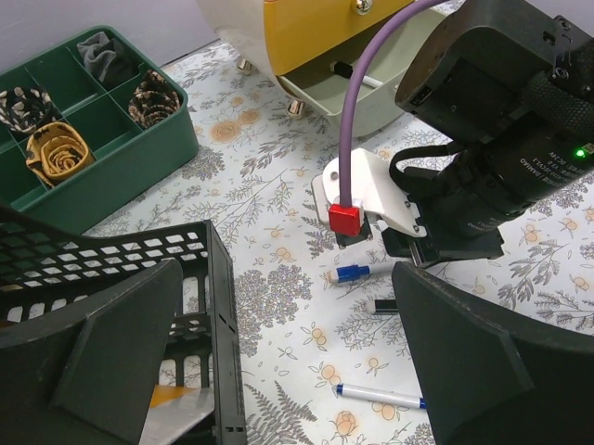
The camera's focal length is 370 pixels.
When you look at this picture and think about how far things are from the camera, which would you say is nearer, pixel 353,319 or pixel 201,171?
For pixel 353,319 versus pixel 201,171, closer to the camera is pixel 353,319.
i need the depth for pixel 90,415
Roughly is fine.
The distance between the lens and pixel 90,415 is 8 centimeters.
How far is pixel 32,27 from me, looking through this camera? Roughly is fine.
Pixel 32,27 appears at a camera distance of 46 centimeters.
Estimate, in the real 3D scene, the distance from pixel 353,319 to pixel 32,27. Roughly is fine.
Taking depth into account, pixel 353,319 and pixel 32,27 are 54 centimeters apart.
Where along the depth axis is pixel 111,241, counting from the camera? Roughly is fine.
The distance between the lens and pixel 111,241 is 32 centimeters.
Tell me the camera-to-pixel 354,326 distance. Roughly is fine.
From where the picture was taken, pixel 354,326 is about 35 centimeters away.
